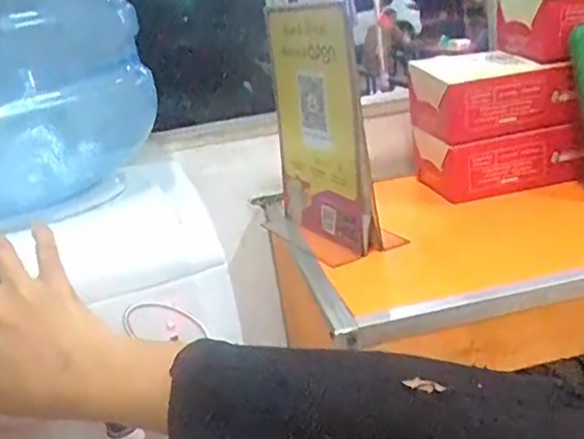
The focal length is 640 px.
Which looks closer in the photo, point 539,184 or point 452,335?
point 452,335

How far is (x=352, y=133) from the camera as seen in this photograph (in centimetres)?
51.6

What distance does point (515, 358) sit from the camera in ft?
1.509

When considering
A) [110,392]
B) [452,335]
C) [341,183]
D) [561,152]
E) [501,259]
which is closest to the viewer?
[110,392]

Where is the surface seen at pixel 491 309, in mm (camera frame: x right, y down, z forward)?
(141, 63, 446)

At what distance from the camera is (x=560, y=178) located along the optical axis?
653mm

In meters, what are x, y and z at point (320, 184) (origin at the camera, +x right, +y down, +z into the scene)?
(0.026, -0.032, 0.577)

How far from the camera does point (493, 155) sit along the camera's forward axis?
0.621 metres

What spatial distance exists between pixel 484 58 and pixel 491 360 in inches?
12.10

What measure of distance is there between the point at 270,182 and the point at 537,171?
0.298 meters

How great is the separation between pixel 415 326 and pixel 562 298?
0.350 feet

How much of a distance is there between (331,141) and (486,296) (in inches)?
7.48

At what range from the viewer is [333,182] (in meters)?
0.556

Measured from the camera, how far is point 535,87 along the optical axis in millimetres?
588

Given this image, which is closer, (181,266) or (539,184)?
(181,266)

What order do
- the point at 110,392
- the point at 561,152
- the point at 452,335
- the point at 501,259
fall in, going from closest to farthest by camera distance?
the point at 110,392 → the point at 452,335 → the point at 561,152 → the point at 501,259

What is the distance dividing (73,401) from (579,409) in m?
0.283

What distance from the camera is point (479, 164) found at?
24.79 inches

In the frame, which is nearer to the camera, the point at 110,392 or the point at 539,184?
the point at 110,392

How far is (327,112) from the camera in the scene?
53.3 centimetres

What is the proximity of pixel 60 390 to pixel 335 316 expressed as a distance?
19.0 cm

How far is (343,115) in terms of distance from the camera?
517mm

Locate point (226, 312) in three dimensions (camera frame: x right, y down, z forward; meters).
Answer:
(-0.049, 0.069, 0.479)
